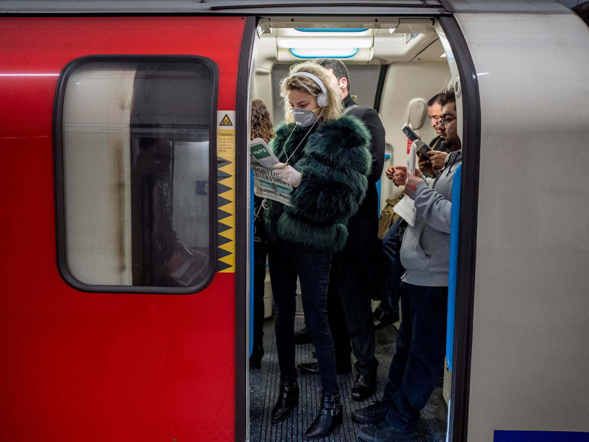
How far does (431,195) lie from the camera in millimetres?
1977

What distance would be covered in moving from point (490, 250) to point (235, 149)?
1.02 meters

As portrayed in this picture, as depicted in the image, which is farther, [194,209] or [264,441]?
[264,441]

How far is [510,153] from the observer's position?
1.70 meters

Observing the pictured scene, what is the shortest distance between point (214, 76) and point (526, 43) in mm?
1229

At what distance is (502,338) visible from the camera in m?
1.76

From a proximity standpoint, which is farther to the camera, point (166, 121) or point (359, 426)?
point (359, 426)

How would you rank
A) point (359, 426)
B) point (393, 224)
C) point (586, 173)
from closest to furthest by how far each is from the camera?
point (586, 173), point (359, 426), point (393, 224)

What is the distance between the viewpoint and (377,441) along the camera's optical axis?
229cm

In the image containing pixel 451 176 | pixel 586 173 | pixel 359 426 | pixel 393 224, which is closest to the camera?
pixel 586 173

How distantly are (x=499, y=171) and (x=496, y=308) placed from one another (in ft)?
1.69

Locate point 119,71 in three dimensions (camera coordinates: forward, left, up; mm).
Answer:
(1786, 697, 597)

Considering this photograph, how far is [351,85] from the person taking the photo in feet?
13.7

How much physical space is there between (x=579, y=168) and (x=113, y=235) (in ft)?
5.80

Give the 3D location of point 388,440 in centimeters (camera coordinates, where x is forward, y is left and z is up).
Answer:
(230, -47, -110)

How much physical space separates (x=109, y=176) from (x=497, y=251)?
149 centimetres

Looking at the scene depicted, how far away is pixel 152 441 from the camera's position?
1.78 m

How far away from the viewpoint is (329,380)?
7.67ft

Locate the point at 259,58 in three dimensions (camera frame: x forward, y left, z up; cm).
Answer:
(378, 30, 135)

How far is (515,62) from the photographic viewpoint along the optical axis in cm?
178

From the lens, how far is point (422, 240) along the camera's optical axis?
210 cm

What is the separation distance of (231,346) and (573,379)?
1308mm

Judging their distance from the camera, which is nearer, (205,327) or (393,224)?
(205,327)
